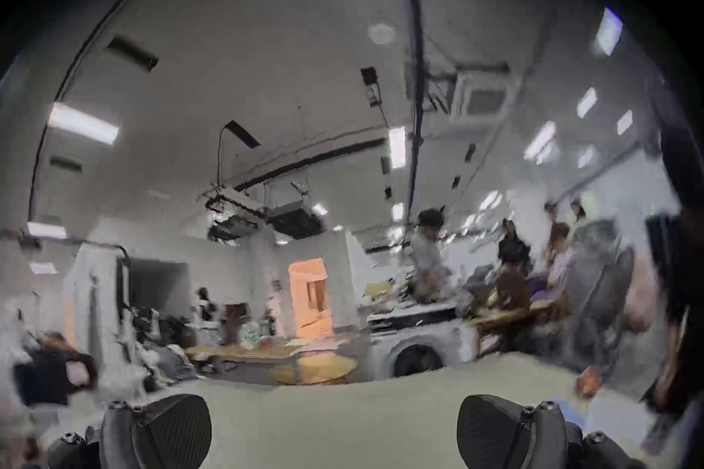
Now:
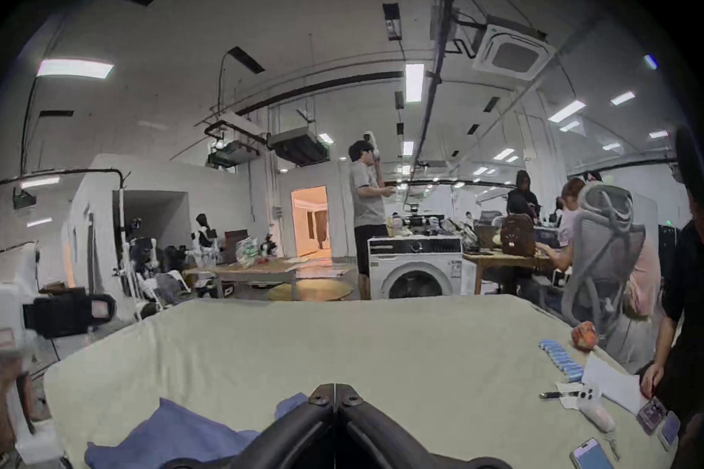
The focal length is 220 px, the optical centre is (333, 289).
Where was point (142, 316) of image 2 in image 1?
[144, 391]
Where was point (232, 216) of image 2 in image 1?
[232, 288]
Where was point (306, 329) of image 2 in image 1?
[314, 418]
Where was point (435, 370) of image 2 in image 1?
[442, 452]
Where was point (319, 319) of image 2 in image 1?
[326, 406]
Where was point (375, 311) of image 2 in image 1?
[380, 393]
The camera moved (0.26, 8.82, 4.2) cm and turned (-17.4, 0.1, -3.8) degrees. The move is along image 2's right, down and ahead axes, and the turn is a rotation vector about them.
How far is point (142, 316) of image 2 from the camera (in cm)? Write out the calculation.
Match in image 1: (144, 391)
Lens distortion: too large to triangulate
Depth by eye: about 215.5 cm
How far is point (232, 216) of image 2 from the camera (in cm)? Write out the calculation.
Match in image 1: (232, 288)
Lens distortion: too large to triangulate
Depth by eye: about 533.4 cm
